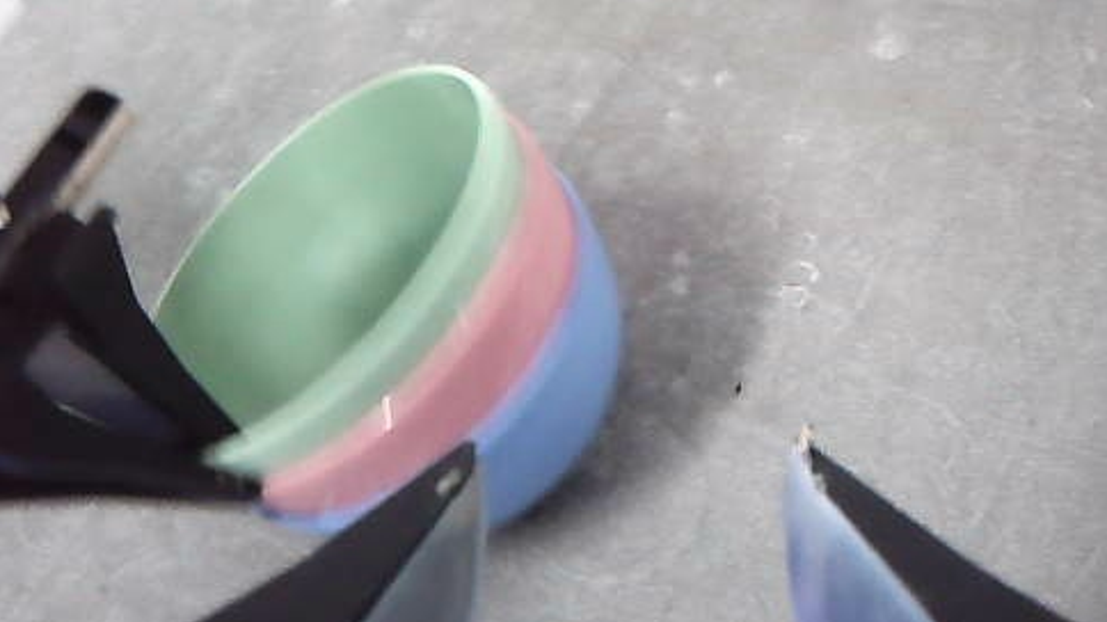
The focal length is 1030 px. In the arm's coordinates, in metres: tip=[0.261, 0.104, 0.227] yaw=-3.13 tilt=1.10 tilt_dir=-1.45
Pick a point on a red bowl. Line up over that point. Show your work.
Red bowl: at (508, 323)
Where the gripper would land: below the image
Offset right in the image ~ -0.058 m
Offset up in the image ~ 0.109 m
Image right, in the arm's axes = (cos(yaw), sin(yaw)) = (cos(-3.13), sin(-3.13)) = (-1.000, -0.012)
Image up, in the arm's axes = (-sin(yaw), cos(yaw)) = (0.012, -1.000)
Move = offset right * image right + offset up * image up = -0.058 * (-1.000, -0.012) + 0.109 * (0.012, -1.000) = (0.059, -0.108) m
New position = tip + move = (0.261, 0.104) + (0.059, -0.108) = (0.320, -0.004) m
Length of the move = sqrt(0.059**2 + (-0.108)**2) = 0.123 m
Lined up to begin with (within 0.02 m)? 0.123 >= 0.02, so no
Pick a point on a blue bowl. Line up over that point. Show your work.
Blue bowl: at (577, 367)
Where the gripper would land: below the image
Offset right in the image ~ -0.045 m
Offset up in the image ~ 0.113 m
Image right, in the arm's axes = (cos(yaw), sin(yaw)) = (cos(-3.13), sin(-3.13)) = (-1.000, -0.012)
Image up, in the arm's axes = (-sin(yaw), cos(yaw)) = (0.012, -1.000)
Move = offset right * image right + offset up * image up = -0.045 * (-1.000, -0.012) + 0.113 * (0.012, -1.000) = (0.046, -0.112) m
New position = tip + move = (0.261, 0.104) + (0.046, -0.112) = (0.307, -0.008) m
Length of the move = sqrt(0.046**2 + (-0.112)**2) = 0.121 m
Lined up to begin with (within 0.02 m)? 0.121 >= 0.02, so no
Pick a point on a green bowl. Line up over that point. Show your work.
Green bowl: at (332, 261)
Where the gripper would land: below the image
Offset right in the image ~ -0.145 m
Offset up in the image ~ 0.183 m
Image right, in the arm's axes = (cos(yaw), sin(yaw)) = (cos(-3.13), sin(-3.13)) = (-1.000, -0.012)
Image up, in the arm's axes = (-sin(yaw), cos(yaw)) = (0.012, -1.000)
Move = offset right * image right + offset up * image up = -0.145 * (-1.000, -0.012) + 0.183 * (0.012, -1.000) = (0.147, -0.181) m
New position = tip + move = (0.261, 0.104) + (0.147, -0.181) = (0.408, -0.077) m
Length of the move = sqrt(0.147**2 + (-0.181)**2) = 0.233 m
Lined up to begin with (within 0.02 m)? 0.233 >= 0.02, so no
